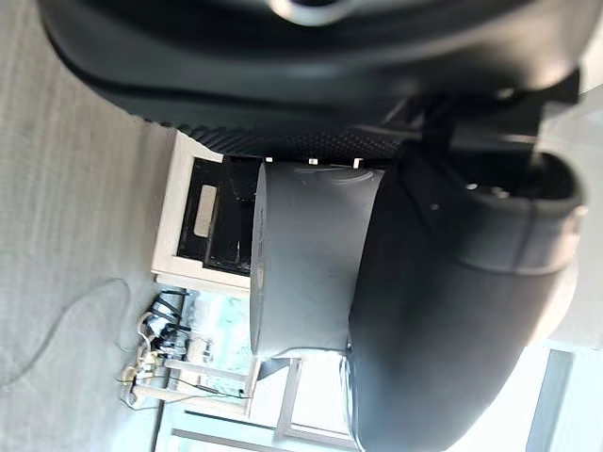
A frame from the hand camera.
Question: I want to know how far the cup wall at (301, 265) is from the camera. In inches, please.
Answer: 2.8 in

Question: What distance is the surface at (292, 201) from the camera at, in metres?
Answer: 0.076 m

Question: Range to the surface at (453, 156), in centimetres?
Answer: 4.6 cm

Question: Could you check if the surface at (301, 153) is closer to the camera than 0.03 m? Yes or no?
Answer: no

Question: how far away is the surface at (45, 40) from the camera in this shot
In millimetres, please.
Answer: 745 mm

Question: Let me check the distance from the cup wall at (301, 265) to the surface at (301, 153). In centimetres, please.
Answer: 3.2 cm

